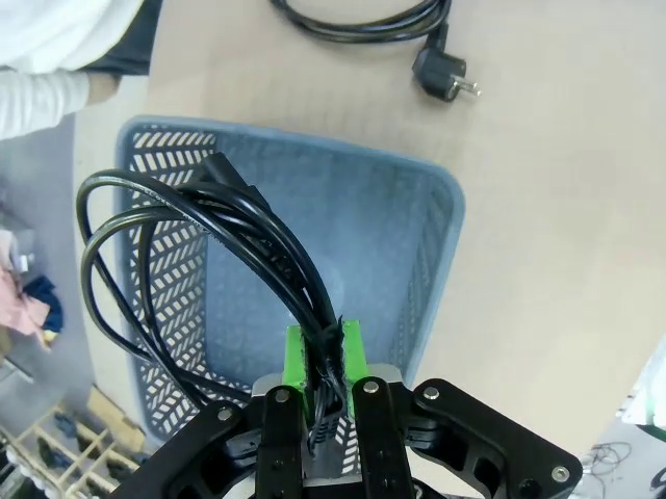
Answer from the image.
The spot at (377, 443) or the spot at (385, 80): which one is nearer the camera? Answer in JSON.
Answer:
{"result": "spot at (377, 443)"}
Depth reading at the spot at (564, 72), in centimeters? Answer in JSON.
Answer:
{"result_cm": 24.7}
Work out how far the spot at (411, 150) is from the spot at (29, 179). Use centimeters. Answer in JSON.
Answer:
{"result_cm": 215.5}
